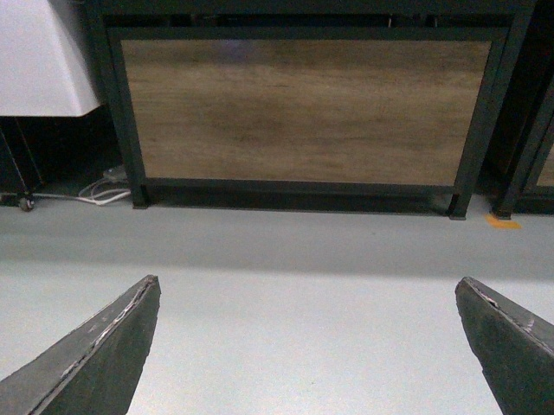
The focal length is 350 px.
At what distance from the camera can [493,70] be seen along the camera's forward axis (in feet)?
2.873

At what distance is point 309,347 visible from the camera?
70.6 centimetres

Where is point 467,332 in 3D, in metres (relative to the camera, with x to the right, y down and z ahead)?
(0.053, 0.034, 0.095)

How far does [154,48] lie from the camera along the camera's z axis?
2.995 ft

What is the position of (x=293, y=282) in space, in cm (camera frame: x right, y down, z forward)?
(4.2, 17.8, 86.8)

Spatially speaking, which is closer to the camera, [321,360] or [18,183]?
[321,360]

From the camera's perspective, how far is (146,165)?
1110 mm

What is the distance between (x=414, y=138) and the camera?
0.989 meters

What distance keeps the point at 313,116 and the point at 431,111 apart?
323 mm

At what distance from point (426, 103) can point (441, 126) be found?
0.282 feet

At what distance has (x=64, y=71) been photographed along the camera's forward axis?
2.985 feet

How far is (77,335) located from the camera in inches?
2.90

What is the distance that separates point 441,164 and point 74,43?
3.596 feet

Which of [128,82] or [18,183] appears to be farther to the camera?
[18,183]

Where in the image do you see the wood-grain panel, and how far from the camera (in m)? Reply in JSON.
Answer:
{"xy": [303, 108], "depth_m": 0.967}

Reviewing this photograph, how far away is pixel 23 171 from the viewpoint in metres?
1.217

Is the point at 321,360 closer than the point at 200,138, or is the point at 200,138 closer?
the point at 321,360

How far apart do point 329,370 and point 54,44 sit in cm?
101.8
